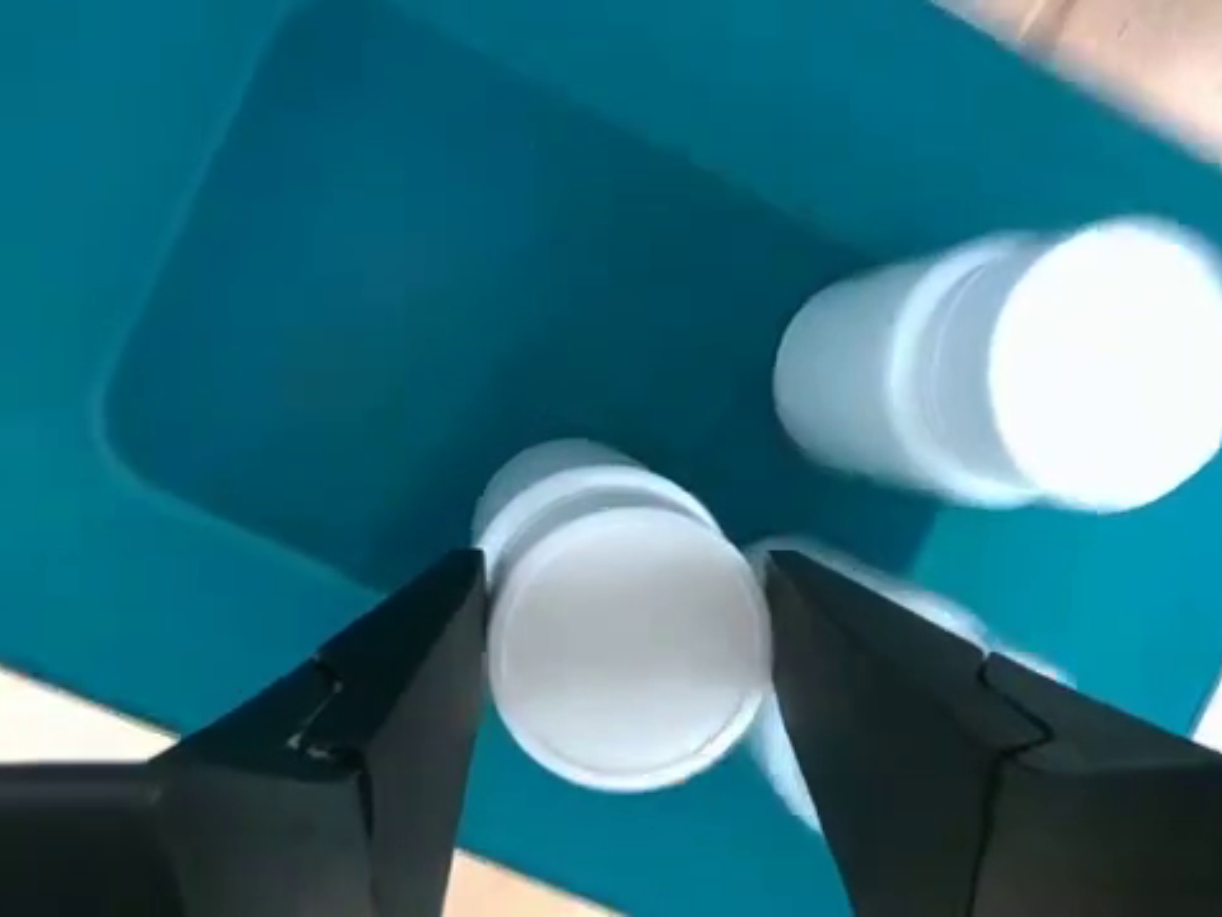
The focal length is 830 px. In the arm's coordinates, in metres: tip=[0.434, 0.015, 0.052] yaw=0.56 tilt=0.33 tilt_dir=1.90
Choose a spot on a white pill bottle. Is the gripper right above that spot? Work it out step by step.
White pill bottle: pixel (619, 635)
Spot straight below the gripper: (642, 594)
Error right in the picture ≈ -0.004 m
Error up in the picture ≈ -0.005 m
Picture right, in the arm's axes = (cos(yaw), sin(yaw)) = (cos(0.56), sin(0.56)) = (0.847, 0.531)
Picture up, in the arm's axes = (-sin(yaw), cos(yaw)) = (-0.531, 0.847)
Move = error right · picture right + error up · picture up = -0.004 · (0.847, 0.531) + (-0.005) · (-0.531, 0.847) = (-0.001, -0.006) m
Target = tip + move = (0.434, 0.015) + (-0.001, -0.006) = (0.433, 0.009) m
Distance to move = √((-0.001)² + (-0.006)²) = 0.006 m
Lined up (within 0.02 m)? 0.006 < 0.02, so yes
